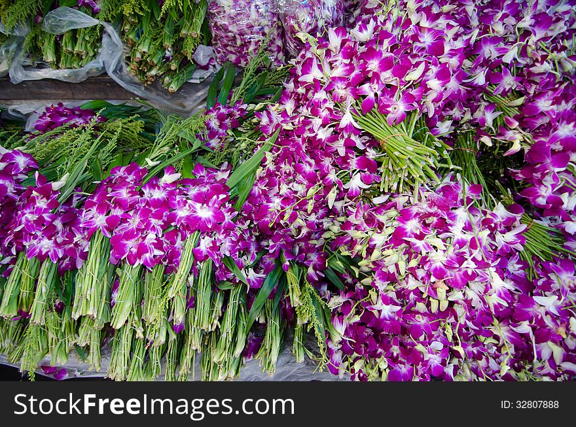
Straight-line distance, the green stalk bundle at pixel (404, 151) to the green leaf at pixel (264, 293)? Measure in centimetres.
approx. 41.8 cm
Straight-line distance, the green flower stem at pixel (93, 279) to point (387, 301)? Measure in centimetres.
approx. 58.4 cm
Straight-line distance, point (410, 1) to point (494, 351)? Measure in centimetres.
approx. 66.3 cm
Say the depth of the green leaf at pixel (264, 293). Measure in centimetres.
approx. 91.9 cm
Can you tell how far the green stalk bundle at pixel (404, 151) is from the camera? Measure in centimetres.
approx. 74.1 cm
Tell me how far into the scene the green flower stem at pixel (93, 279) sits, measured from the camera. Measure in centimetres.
approx. 87.0 cm
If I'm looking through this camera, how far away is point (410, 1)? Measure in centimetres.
approx. 78.5 cm
